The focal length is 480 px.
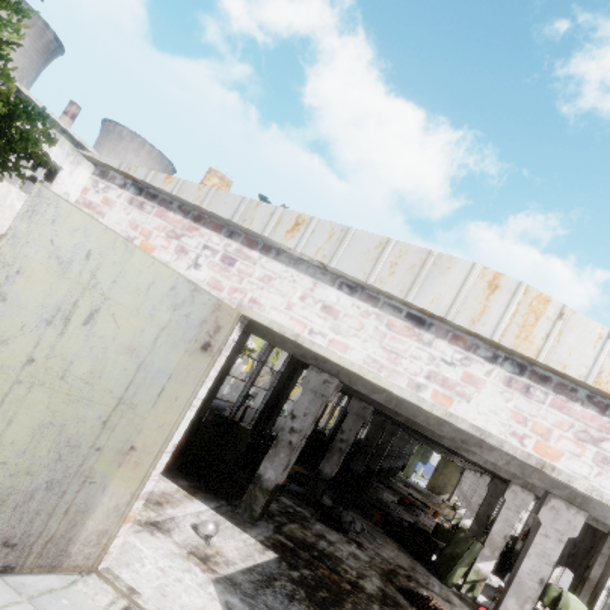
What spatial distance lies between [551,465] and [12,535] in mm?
5922

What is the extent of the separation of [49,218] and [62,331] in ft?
3.66

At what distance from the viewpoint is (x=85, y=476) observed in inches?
220

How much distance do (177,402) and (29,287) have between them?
228 centimetres

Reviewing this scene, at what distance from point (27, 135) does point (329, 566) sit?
11395mm

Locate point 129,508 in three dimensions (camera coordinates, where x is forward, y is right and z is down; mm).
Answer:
(6137, -2271, 2655)

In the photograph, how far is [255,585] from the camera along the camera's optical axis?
313 inches

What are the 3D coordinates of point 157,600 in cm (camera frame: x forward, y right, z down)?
(613, -195, 393)

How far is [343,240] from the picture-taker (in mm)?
6259

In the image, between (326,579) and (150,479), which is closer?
(150,479)

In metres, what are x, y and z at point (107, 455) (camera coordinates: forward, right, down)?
(5.73, -2.34, 1.82)

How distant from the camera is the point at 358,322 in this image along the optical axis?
613 cm

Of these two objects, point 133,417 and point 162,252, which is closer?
point 133,417

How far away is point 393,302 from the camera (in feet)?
20.0

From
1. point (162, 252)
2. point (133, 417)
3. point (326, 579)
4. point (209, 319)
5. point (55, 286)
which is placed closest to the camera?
point (55, 286)

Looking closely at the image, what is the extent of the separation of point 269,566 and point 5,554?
17.0ft

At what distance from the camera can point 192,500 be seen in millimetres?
10428

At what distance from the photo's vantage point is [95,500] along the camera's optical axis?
5.77 metres

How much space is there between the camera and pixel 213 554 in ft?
27.2

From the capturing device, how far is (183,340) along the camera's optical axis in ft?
19.8

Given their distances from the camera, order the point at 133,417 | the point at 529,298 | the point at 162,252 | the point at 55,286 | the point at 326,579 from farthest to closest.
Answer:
the point at 326,579 → the point at 162,252 → the point at 133,417 → the point at 529,298 → the point at 55,286

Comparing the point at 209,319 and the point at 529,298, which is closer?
the point at 529,298

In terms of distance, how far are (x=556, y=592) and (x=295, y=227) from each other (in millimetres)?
11955
